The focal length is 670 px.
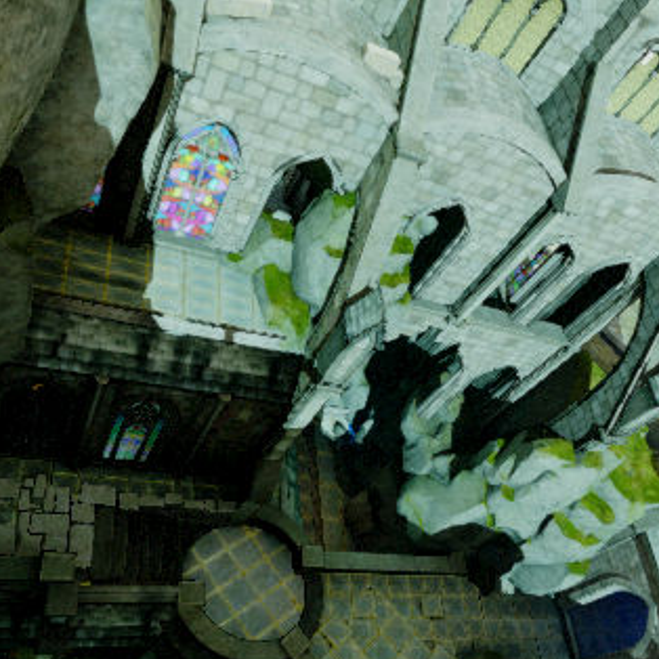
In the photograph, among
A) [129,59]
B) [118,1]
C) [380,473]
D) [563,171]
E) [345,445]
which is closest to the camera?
[118,1]

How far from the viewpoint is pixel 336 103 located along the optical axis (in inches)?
707

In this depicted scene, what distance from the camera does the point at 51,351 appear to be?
19204 mm

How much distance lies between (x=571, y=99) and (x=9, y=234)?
16.7 metres

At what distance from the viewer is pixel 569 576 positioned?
1062 inches

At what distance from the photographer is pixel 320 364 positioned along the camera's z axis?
64.9 feet

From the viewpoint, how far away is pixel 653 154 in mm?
23282

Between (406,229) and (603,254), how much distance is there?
296 inches

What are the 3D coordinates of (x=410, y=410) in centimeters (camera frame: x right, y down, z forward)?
(397, 398, 3170)

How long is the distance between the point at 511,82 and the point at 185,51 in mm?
10185

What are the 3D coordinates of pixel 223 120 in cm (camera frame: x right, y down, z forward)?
(-260, -520, 1807)

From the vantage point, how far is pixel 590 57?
20754 millimetres

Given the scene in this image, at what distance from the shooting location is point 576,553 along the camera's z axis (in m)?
26.1

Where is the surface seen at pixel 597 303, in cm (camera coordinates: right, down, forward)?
(1060, -94, 2592)

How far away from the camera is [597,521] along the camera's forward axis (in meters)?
25.7

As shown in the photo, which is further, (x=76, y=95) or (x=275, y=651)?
(x=275, y=651)

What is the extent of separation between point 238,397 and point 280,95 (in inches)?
353

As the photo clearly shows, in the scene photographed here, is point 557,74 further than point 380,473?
No

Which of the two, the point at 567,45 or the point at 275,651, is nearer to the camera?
the point at 567,45

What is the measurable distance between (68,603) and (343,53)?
58.5 ft

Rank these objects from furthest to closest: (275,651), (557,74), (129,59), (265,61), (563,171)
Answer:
(275,651)
(557,74)
(563,171)
(265,61)
(129,59)

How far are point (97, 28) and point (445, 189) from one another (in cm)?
1149

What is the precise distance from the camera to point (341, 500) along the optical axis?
37.8 meters
